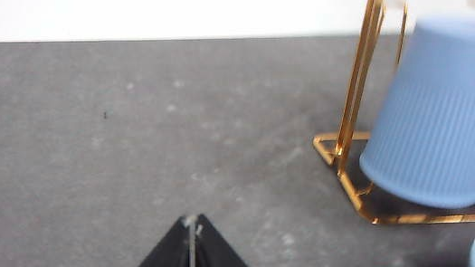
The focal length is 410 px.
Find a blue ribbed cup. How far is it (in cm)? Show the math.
Pixel: (417, 156)
Edge pixels: (417, 22), (417, 202)
Size in pixels = 202 - 22 = 180 px
Actual size ~ 12.0 cm
Distance from the camera = focal length * actual size / size in pixels = 410 * 12.0 / 180 = 27.3 cm
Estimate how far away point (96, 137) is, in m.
0.432
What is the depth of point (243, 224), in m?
0.320
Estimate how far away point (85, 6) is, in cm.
67.2
